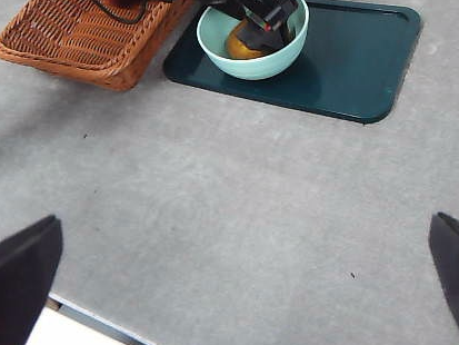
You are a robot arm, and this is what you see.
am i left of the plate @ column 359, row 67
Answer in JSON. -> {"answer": true}
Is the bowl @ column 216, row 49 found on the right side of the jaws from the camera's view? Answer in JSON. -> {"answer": false}
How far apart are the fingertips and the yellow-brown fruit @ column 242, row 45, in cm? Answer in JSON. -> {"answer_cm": 42}
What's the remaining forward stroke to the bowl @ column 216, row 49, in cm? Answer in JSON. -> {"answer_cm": 42}
